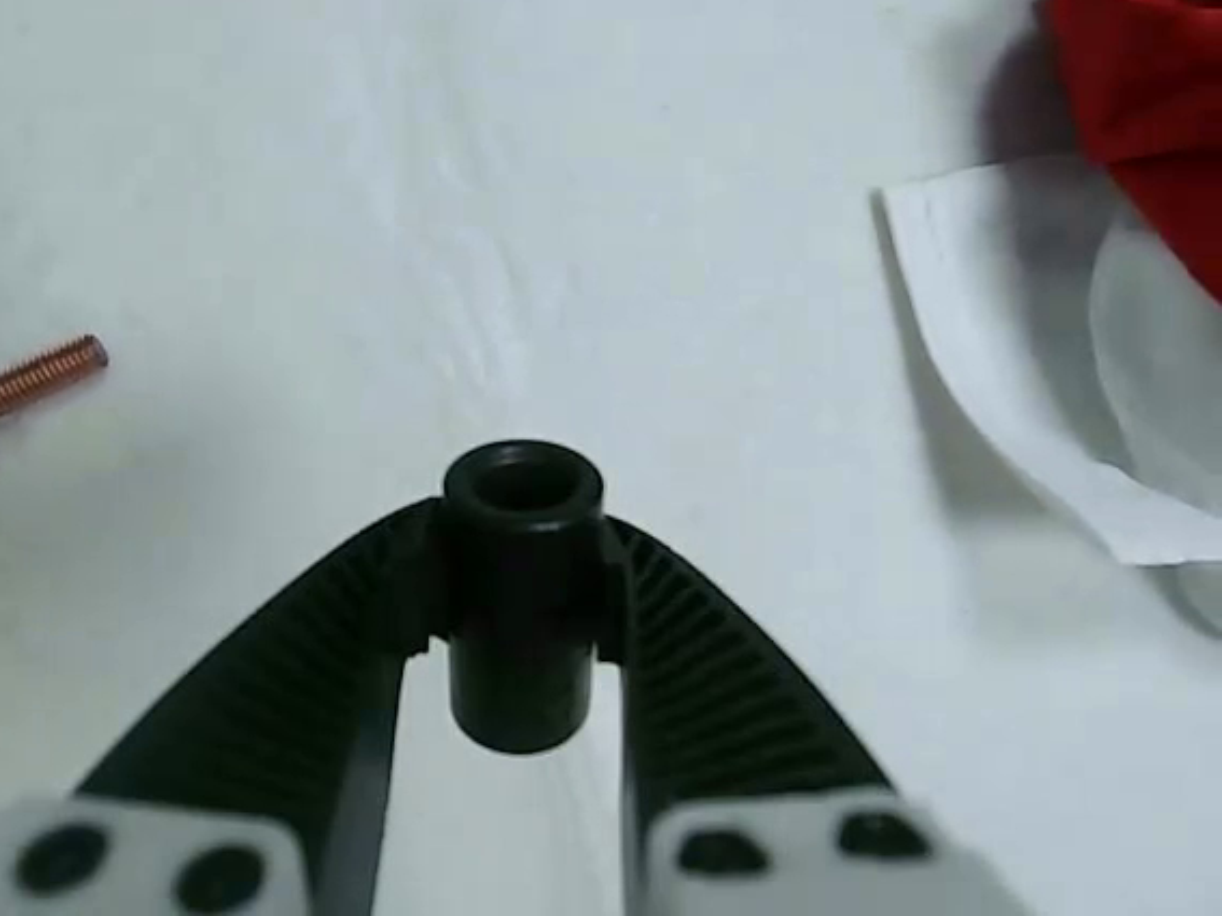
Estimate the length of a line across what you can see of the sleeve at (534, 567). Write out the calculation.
Real span: about 4.4 cm
Edge pixels: (532, 440), (538, 750)
Span in pixels = sqrt((538 - 532)^2 + (750 - 440)^2) = 310 px
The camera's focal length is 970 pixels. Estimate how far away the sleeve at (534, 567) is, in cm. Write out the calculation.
Distance = focal length * real span / span in pixels = 970 * 4.4 / 310 = 13.8 cm
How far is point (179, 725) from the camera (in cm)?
8.9
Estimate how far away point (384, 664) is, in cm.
10.4
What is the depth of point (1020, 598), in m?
0.24
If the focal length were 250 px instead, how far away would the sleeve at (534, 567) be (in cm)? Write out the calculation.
Distance = focal length * real span / span in pixels = 250 * 4.4 / 310 = 3.5 cm
